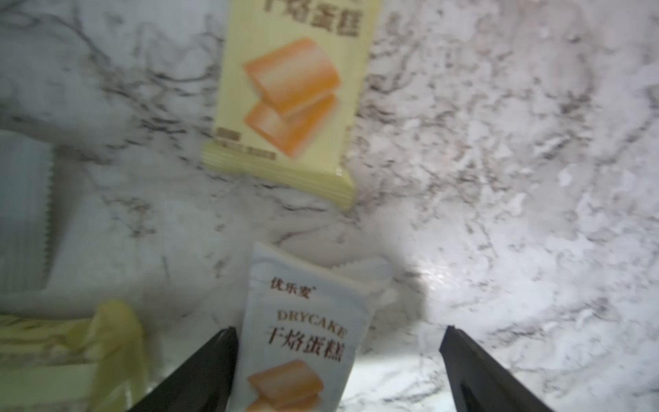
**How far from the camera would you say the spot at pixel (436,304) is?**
The spot at pixel (436,304) sits about 4.2 inches away.

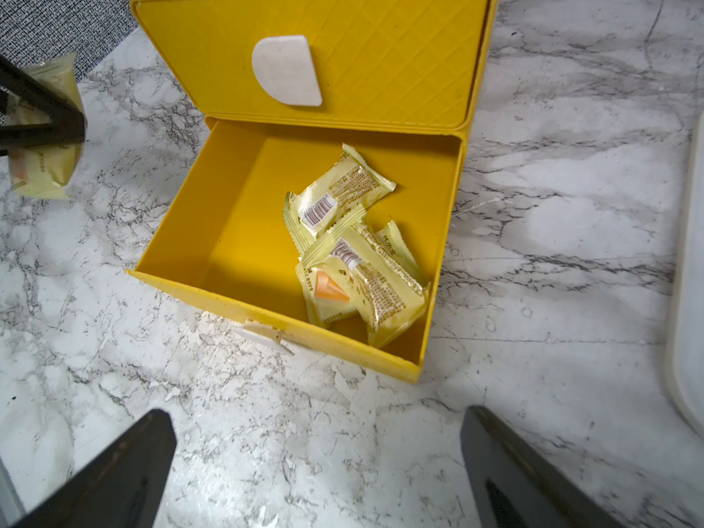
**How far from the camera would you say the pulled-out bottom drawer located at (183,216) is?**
The pulled-out bottom drawer located at (183,216) sits about 8.6 inches away.

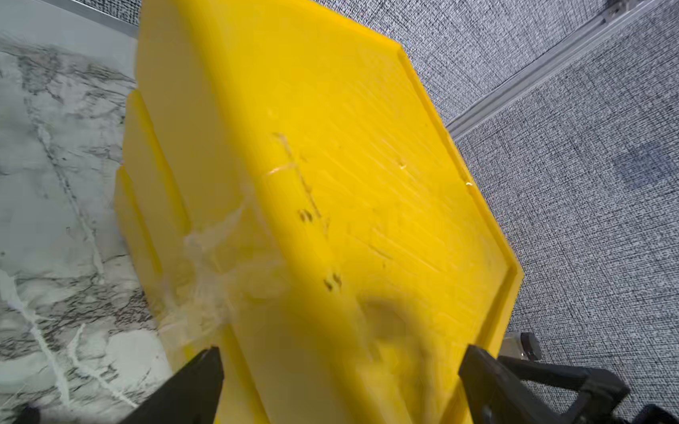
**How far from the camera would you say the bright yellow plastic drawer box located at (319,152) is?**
The bright yellow plastic drawer box located at (319,152) sits about 4.1 inches away.

